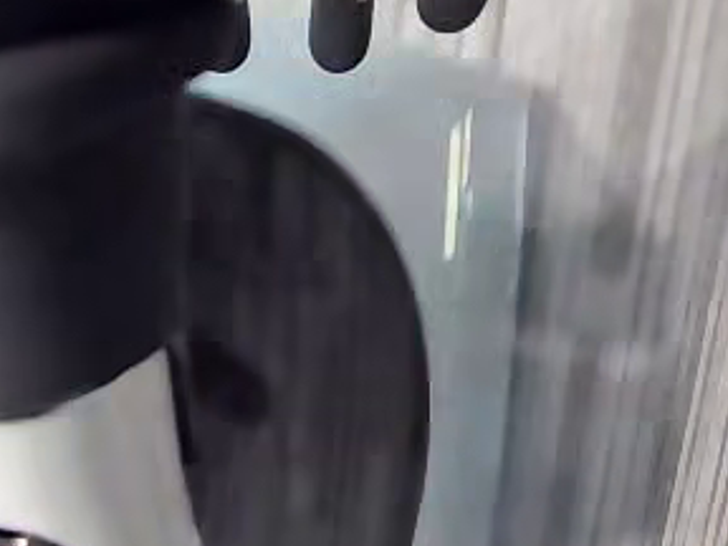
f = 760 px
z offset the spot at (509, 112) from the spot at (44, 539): 0.55 m
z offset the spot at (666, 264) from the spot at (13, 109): 0.53 m
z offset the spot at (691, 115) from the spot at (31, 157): 0.51 m
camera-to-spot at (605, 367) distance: 0.60 m
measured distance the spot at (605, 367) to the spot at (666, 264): 0.09 m
